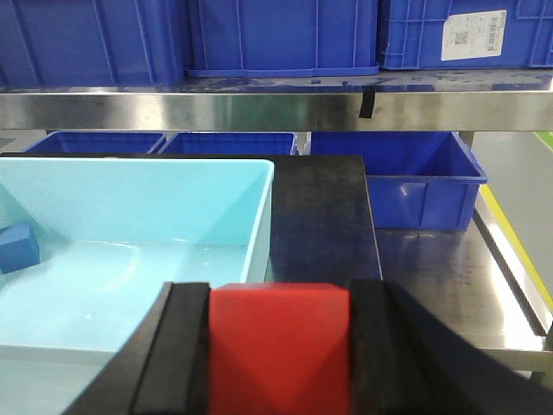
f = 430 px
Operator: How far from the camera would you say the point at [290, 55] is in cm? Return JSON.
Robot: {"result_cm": 77.0}
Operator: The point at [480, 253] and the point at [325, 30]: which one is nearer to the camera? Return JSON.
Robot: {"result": "point at [325, 30]"}
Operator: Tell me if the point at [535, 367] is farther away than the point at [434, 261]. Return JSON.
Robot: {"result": false}
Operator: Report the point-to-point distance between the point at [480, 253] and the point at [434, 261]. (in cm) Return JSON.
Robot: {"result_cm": 12.4}
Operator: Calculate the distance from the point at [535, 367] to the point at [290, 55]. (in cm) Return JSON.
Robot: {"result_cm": 74.5}
